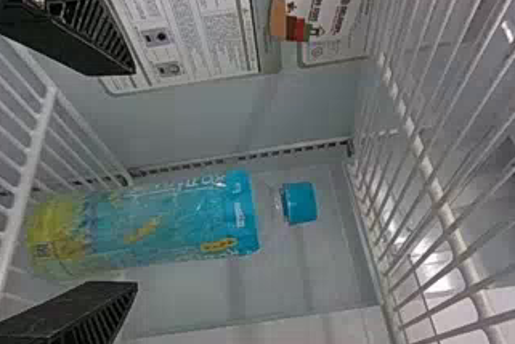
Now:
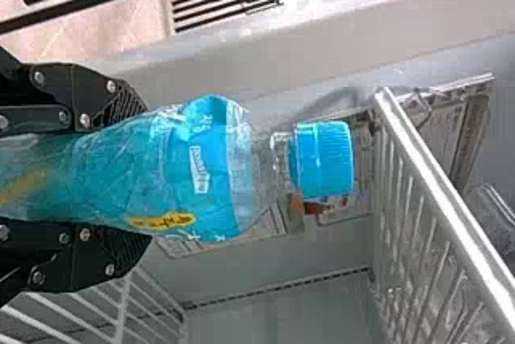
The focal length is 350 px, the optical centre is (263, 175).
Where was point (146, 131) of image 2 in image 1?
moved
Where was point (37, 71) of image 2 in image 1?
moved
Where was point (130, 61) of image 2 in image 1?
out of view
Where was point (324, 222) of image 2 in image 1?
[308, 62]
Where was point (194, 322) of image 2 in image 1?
[142, 189]
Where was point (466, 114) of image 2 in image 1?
out of view
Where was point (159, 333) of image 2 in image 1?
[95, 188]
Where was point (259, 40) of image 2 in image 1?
out of view
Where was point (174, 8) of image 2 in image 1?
out of view
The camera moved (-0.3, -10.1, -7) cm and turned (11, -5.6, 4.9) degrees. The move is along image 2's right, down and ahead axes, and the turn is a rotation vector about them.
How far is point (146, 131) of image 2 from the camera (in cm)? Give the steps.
In image 1: it moved, so can't triangulate
Estimated depth ≈ 12.1 cm
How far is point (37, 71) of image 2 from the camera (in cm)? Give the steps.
In image 1: it moved, so can't triangulate
Estimated depth ≈ 11.5 cm
